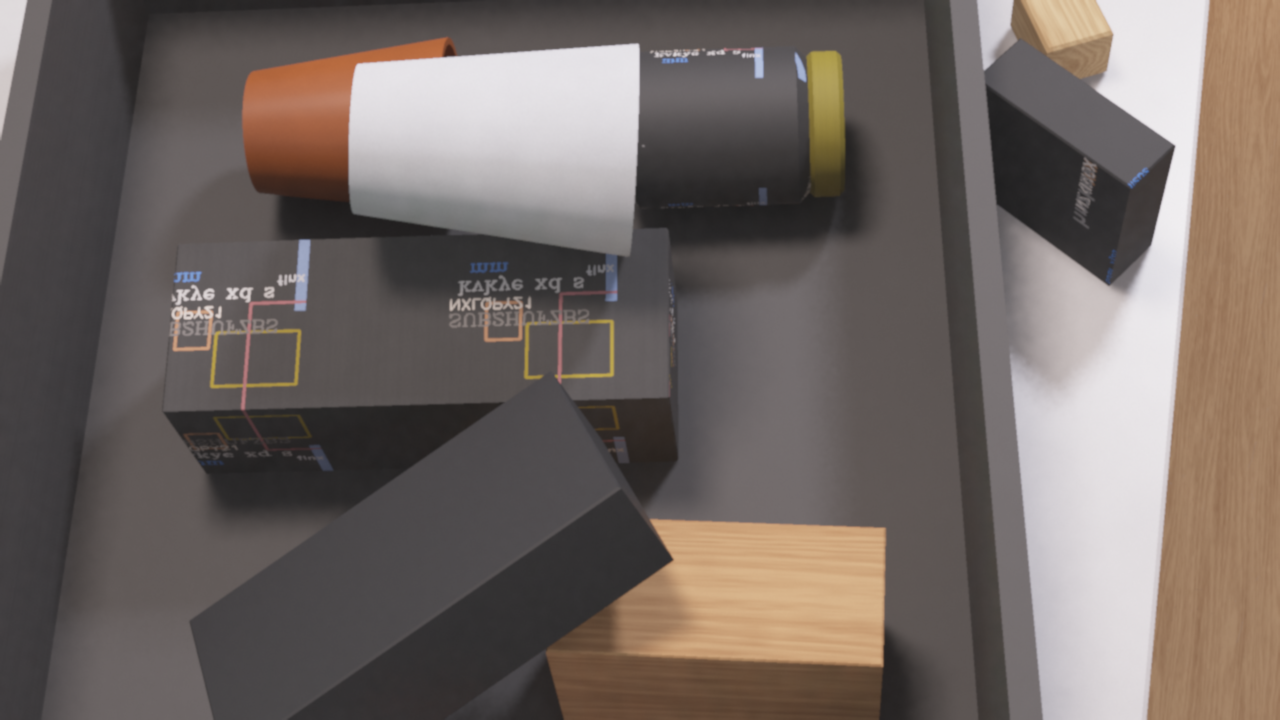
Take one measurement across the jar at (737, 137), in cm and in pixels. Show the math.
Actual size ≈ 6.8 cm
Opposite edges: (735, 48), (740, 205)
Size in the image = √((740 − 735)² + (205 − 48)²) = 157 px
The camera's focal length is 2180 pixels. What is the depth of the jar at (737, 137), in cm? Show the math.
Distance = focal length × actual size ÷ size in the image = 2180 × 6.8 ÷ 157 = 94.4 cm
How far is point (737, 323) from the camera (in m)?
0.960
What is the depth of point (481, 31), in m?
1.052
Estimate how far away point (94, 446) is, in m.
0.951
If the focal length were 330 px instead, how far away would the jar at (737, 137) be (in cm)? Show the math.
Distance = focal length × actual size ÷ size in the image = 330 × 6.8 ÷ 157 = 14.3 cm
